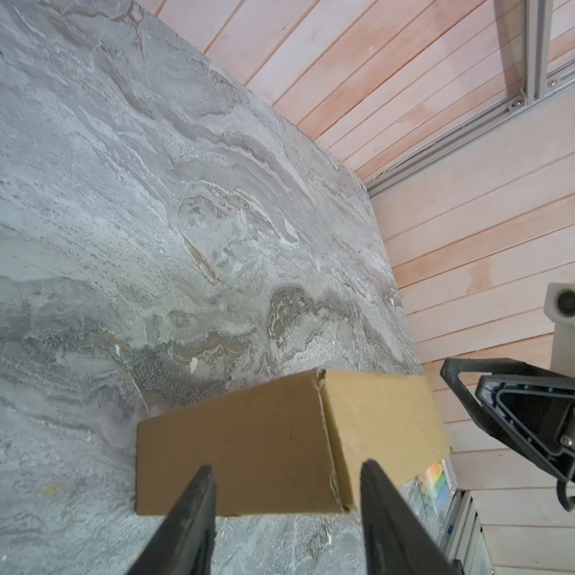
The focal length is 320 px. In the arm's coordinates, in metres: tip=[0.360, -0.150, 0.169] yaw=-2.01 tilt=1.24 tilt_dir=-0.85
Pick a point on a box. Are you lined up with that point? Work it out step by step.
Box: at (260, 448)
Spot straight below the gripper: (81, 498)
Gap right in the image: about 0.025 m
Gap up in the image: about 0.015 m
Image right, in the arm's axes = (cos(yaw), sin(yaw)) = (cos(-2.01), sin(-2.01)) = (-0.425, -0.905)
Image up, in the arm's axes = (-sin(yaw), cos(yaw)) = (0.905, -0.425)
Move = gap right * image right + gap up * image up = 0.025 * (-0.425, -0.905) + 0.015 * (0.905, -0.425) = (0.003, -0.029) m
Target = tip + move = (0.360, -0.150) + (0.003, -0.029) = (0.363, -0.179) m
Length of the move = sqrt(0.003^2 + (-0.029)^2) = 0.029 m
Lined up (within 0.02 m)? 0.029 >= 0.02, so no
